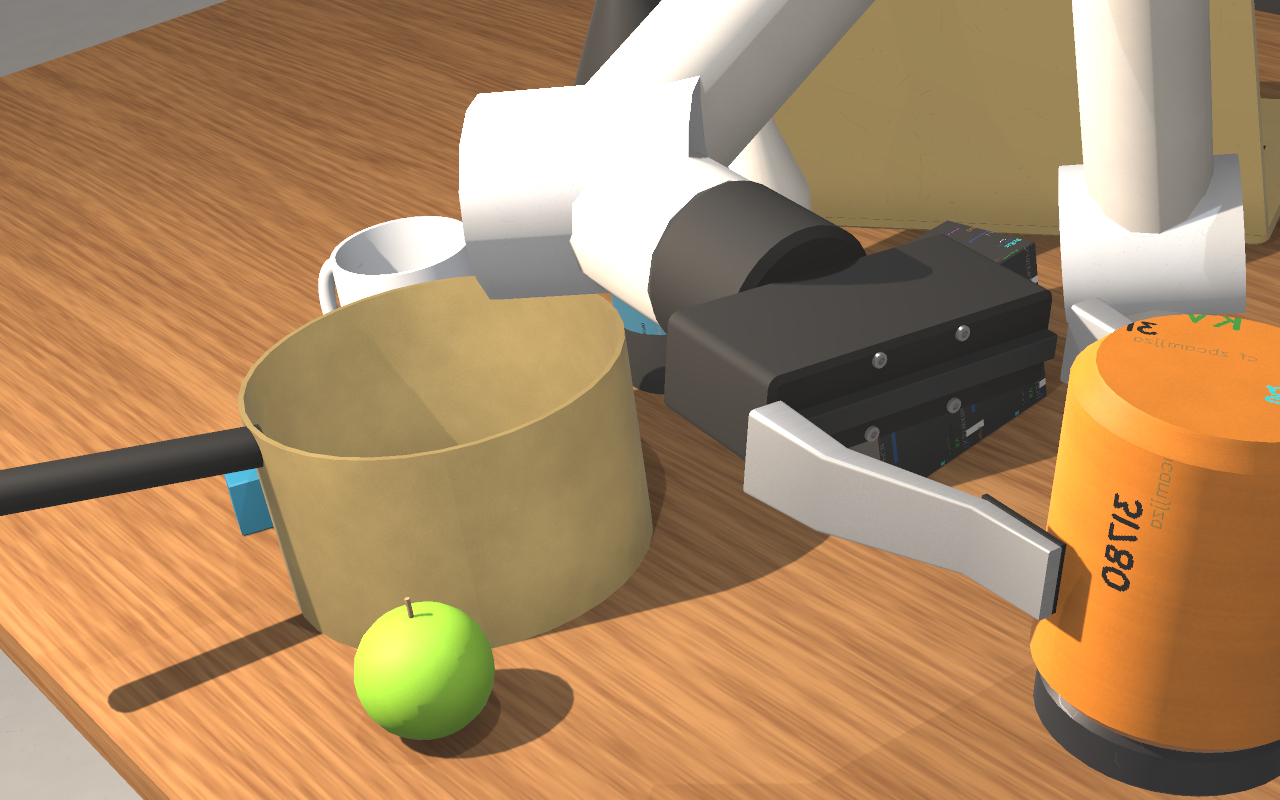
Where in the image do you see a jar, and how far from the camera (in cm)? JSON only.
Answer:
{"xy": [1168, 558], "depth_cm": 55.2}

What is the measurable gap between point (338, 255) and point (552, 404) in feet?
0.532

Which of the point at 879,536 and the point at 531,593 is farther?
the point at 531,593

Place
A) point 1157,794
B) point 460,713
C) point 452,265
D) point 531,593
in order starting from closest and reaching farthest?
point 1157,794, point 460,713, point 531,593, point 452,265

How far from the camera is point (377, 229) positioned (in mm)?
1299

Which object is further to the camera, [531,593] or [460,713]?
[531,593]

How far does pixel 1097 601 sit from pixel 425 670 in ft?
1.566

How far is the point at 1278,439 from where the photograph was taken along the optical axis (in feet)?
1.769

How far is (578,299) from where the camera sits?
3.843 ft

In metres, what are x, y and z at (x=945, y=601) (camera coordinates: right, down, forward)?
(0.148, 0.098, 1.062)

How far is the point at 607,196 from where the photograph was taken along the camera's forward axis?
0.747m

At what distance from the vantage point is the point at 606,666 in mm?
1057

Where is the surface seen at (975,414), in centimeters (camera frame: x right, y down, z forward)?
(18.1, 0.8, 118.1)

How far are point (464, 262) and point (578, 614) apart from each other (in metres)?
0.252

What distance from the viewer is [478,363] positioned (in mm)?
1225

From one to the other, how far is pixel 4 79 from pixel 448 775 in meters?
1.263

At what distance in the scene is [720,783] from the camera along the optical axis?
0.964 m

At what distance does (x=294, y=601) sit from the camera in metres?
1.154
